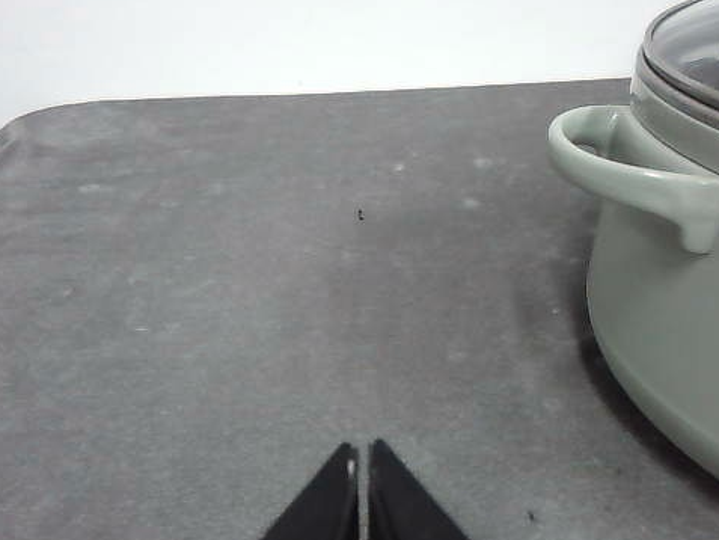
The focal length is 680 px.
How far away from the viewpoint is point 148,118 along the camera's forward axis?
69.7cm

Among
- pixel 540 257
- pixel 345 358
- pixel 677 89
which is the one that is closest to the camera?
pixel 677 89

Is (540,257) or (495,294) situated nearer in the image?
(495,294)

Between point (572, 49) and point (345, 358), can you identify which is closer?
point (345, 358)

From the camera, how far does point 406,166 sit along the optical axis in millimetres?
550

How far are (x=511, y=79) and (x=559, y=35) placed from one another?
62 mm

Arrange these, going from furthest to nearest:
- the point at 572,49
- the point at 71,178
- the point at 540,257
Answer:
the point at 572,49, the point at 71,178, the point at 540,257

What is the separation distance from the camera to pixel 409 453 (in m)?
0.283

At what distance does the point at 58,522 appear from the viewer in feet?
0.864

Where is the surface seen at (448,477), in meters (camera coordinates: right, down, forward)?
(0.036, 0.083, 0.271)

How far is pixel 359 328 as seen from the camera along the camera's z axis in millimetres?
362

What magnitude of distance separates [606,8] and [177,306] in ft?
1.767

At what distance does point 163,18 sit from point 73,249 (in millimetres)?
346

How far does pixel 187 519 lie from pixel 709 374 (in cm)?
19.5

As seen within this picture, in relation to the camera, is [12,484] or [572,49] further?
[572,49]

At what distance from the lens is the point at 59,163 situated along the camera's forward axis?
1.948 feet

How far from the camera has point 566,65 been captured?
0.719 meters

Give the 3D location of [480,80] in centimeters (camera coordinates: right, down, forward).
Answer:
(12.7, -19.9, 72.9)

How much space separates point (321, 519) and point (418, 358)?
244 mm

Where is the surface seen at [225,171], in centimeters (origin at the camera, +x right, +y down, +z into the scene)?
(-10.9, -8.0, 56.0)

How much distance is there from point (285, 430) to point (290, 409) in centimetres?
1.4

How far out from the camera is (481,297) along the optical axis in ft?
1.245

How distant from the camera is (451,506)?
0.258m
